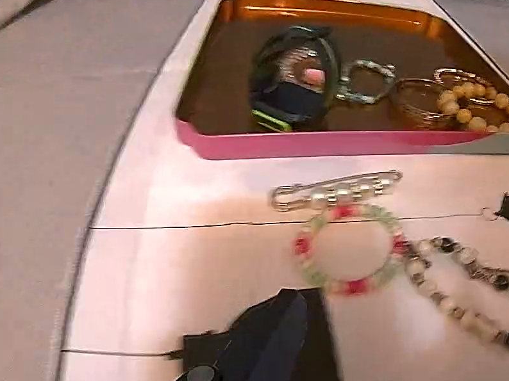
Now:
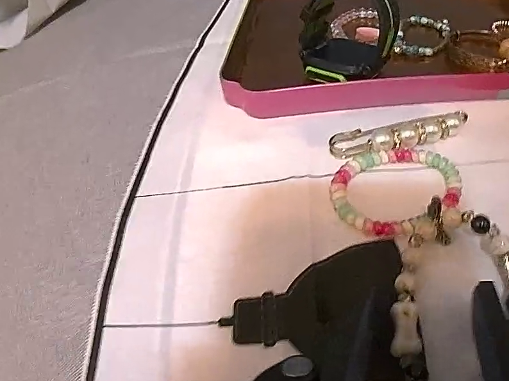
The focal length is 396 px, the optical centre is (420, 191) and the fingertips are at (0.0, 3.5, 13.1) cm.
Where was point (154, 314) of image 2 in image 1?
[112, 343]
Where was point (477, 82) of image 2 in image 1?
[412, 138]
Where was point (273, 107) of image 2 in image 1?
[222, 151]
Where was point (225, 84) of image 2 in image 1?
[179, 123]
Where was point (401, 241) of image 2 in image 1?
[329, 290]
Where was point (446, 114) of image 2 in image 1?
[380, 172]
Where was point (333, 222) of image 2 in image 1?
[273, 269]
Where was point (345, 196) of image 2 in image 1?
[283, 246]
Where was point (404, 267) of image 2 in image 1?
[328, 314]
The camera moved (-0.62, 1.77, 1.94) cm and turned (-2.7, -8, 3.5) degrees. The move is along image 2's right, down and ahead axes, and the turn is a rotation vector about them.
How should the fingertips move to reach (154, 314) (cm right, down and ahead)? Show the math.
Same point in image 1: (112, 343)
Lens distortion: too large to triangulate
Estimated depth ~ 11.5 cm
Right of the camera ~ -9.7 cm
Down from the camera ~ 4.5 cm
Offset = (right, down, depth) - fingertips = (-9.7, 4.5, 11.5) - (0.0, 3.5, 13.1) = (-9.7, 1.0, -1.6) cm
Would the fingertips close on that exact spot? no
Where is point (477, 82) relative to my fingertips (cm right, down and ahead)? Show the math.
Same point in image 1: (412, 138)
Lens distortion: too large to triangulate
Estimated depth ~ 21.6 cm
Right of the camera ~ 3.2 cm
Down from the camera ~ -6.1 cm
Offset = (right, down, depth) - fingertips = (3.2, -6.1, 21.6) - (0.0, 3.5, 13.1) = (3.2, -9.6, 8.5) cm
Would the fingertips close on that exact spot? no
